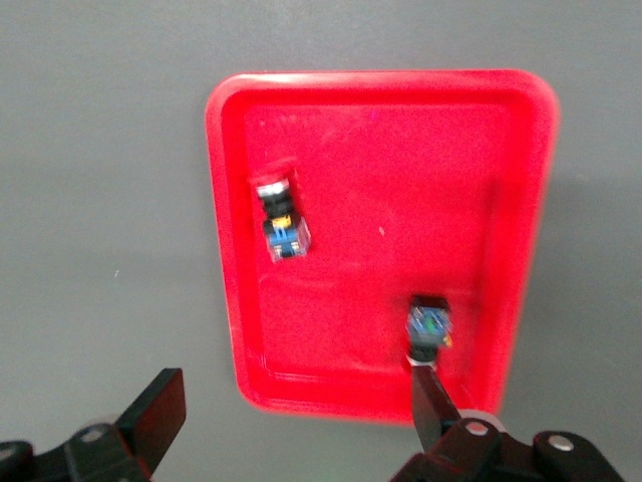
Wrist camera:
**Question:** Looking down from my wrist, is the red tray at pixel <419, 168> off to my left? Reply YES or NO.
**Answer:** NO

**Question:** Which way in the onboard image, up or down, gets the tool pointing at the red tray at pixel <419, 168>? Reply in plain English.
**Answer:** To point straight at the red tray at pixel <419, 168>, the robot's hand shifts in its camera picture up.

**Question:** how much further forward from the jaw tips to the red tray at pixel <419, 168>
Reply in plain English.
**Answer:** Only counting the approach direction, the red tray at pixel <419, 168> is forward of the fingertip plane by 172 millimetres.

